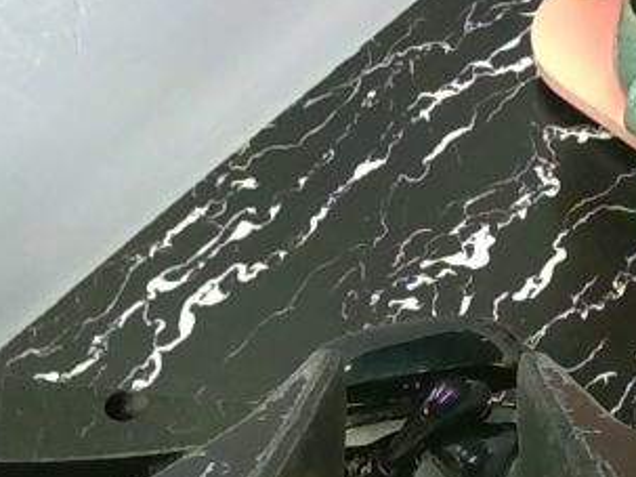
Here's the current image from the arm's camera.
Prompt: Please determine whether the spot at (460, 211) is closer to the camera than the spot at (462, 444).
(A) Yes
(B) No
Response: (B) No

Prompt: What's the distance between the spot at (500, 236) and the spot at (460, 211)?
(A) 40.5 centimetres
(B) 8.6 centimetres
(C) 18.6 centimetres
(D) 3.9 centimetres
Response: (D) 3.9 centimetres

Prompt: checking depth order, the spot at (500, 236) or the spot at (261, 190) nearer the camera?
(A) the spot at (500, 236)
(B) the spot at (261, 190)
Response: (A) the spot at (500, 236)

